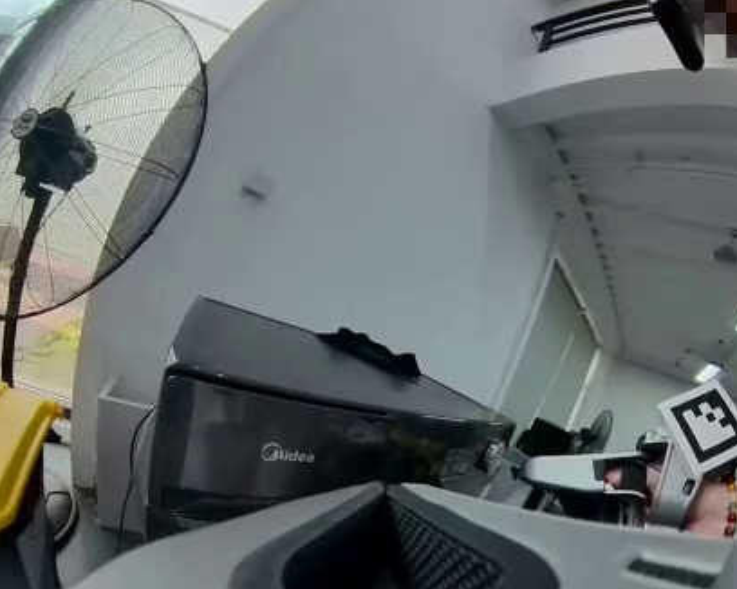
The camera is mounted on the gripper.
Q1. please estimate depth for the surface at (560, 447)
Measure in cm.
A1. about 179.8 cm

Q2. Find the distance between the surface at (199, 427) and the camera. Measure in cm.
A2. about 16.3 cm

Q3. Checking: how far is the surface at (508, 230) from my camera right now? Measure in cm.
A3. about 164.1 cm

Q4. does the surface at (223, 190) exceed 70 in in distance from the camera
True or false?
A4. false

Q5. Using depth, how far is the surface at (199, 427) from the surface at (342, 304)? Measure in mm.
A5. about 941 mm

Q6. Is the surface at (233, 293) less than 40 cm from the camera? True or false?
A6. false

